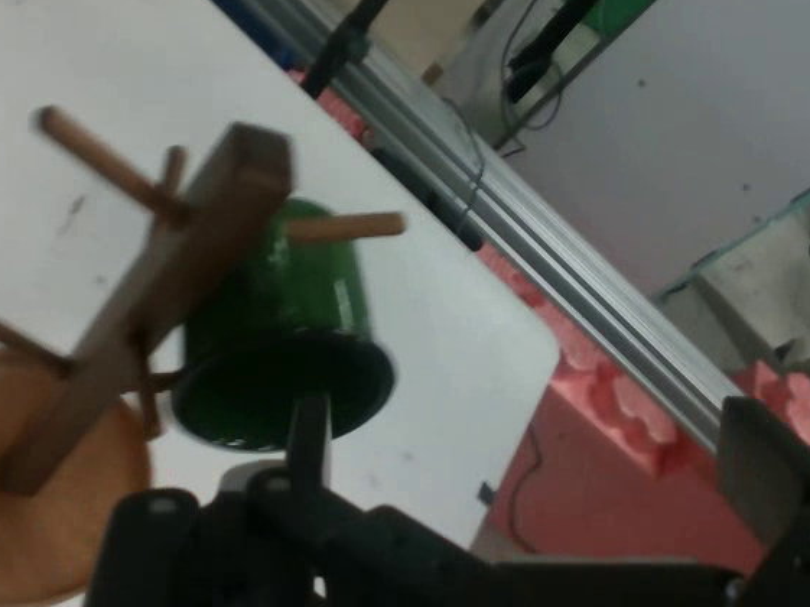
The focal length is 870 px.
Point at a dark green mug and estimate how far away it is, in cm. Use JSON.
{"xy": [279, 336], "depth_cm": 32.3}
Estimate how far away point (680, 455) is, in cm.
119.8
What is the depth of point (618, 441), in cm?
121.5
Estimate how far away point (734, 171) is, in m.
1.093
